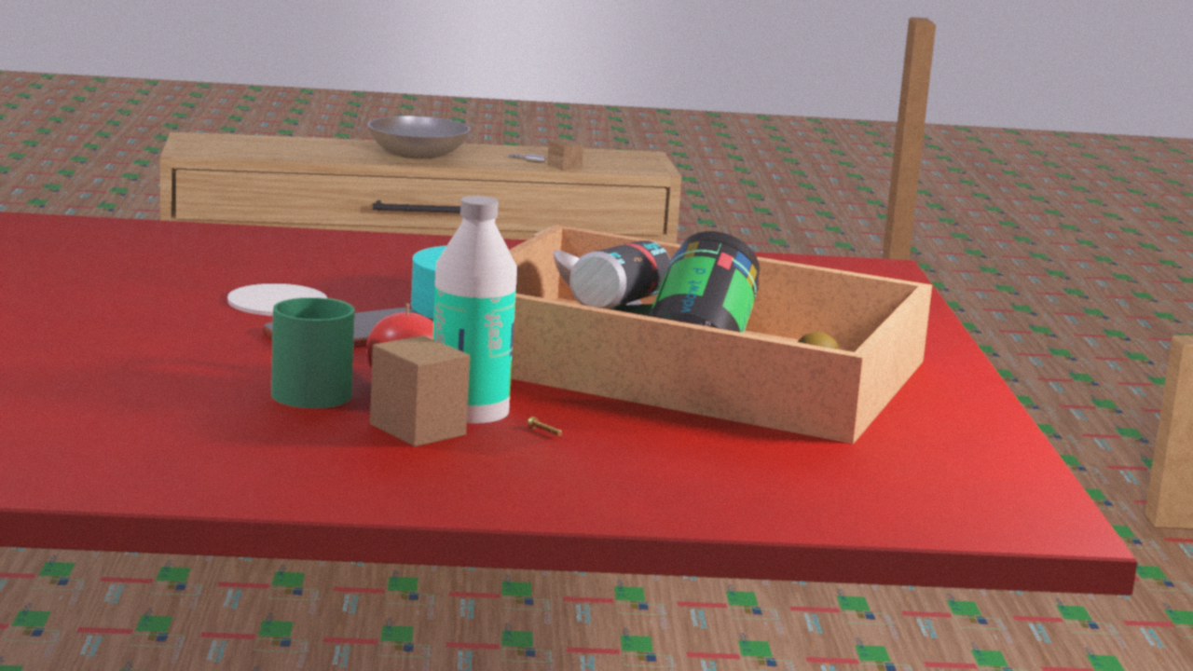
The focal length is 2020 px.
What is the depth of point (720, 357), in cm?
170.0
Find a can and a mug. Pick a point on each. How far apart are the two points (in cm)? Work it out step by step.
Can: pixel (619, 274), depth ~ 177.4 cm
Mug: pixel (312, 352), depth ~ 165.6 cm
Difference in the image plane ~ 26.2 cm
Depth difference = 177.4 - 165.6 = 11.8 cm
Straight-line distance = sqrt(difference in the image plane**2 + depth difference**2) = sqrt(26.2**2 + 11.8**2) = 28.7 cm
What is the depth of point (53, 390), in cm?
166.9
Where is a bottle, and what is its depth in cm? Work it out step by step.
Location: (478, 307)
Opposite edges: (468, 422), (479, 196)
Span in pixels = sqrt((479 - 468)**2 + (422 - 196)**2) = 226 px
Actual span ~ 18.7 cm
Distance from the camera = focal length * actual span / span in pixels = 2020 * 18.7 / 226 = 167.1 cm
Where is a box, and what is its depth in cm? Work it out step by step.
Location: (419, 390)
Opposite edges: (371, 389), (467, 392)
Span in pixels = sqrt((467 - 371)**2 + (392 - 389)**2) = 96 px
Actual span ~ 7.8 cm
Distance from the camera = focal length * actual span / span in pixels = 2020 * 7.8 / 96 = 164.1 cm
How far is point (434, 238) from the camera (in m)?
2.229
